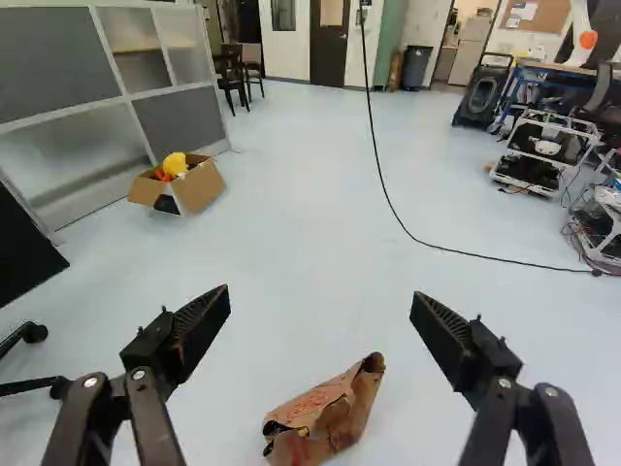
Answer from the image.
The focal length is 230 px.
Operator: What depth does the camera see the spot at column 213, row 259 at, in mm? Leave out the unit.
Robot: 1388
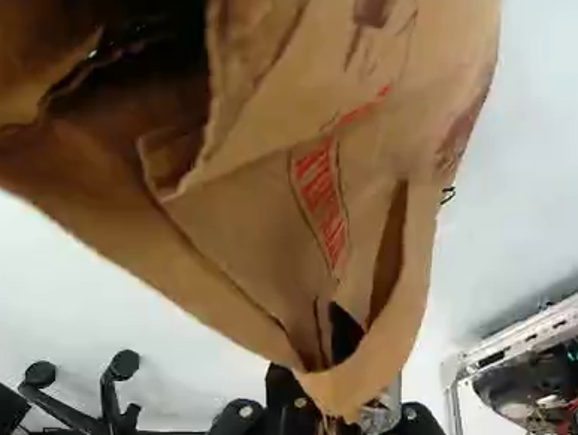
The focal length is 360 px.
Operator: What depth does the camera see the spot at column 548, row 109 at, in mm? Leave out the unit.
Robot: 419
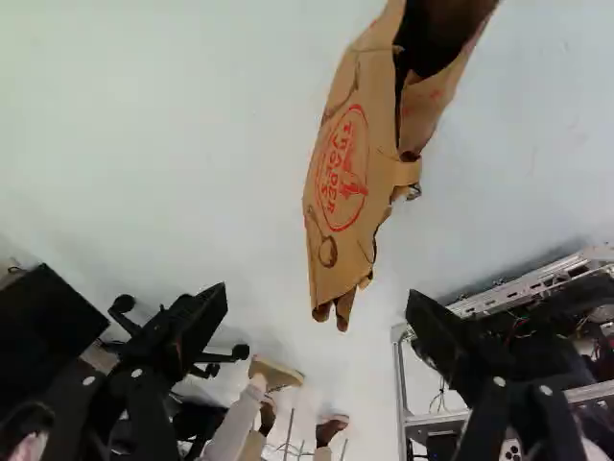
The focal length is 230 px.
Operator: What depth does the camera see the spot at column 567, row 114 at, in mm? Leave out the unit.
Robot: 383
